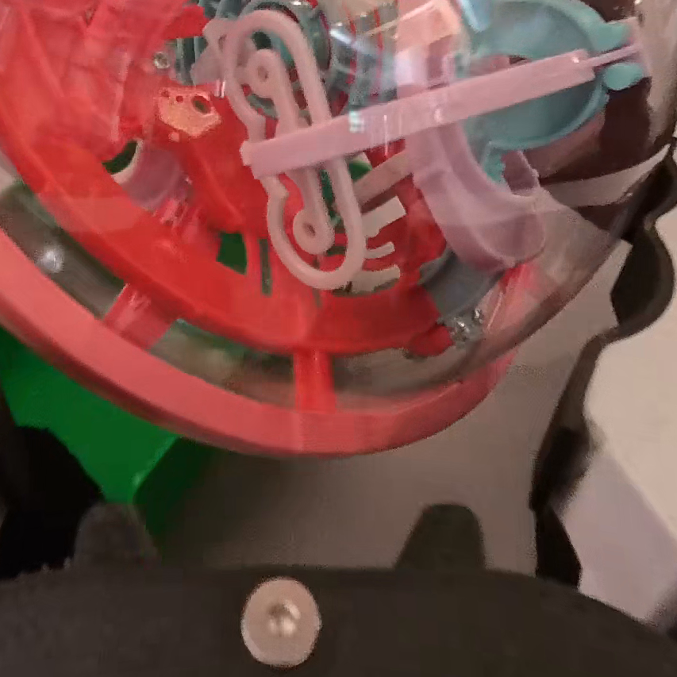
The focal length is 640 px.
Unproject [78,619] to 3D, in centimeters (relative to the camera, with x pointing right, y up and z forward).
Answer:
(-2.0, -2.0, 5.5)

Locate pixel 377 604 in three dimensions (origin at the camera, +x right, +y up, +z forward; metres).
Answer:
(0.003, -0.019, 0.057)

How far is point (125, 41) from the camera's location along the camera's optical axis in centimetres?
7.5

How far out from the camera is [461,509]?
2.64 inches

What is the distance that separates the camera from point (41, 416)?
42.9 cm

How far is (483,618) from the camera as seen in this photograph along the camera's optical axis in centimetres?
5.7

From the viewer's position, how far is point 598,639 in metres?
0.06

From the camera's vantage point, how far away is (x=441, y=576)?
0.196ft

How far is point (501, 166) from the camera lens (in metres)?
0.09

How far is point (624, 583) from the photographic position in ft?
0.24

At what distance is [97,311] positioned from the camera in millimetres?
81

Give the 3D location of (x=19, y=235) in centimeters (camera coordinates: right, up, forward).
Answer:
(-4.0, 1.3, 7.5)
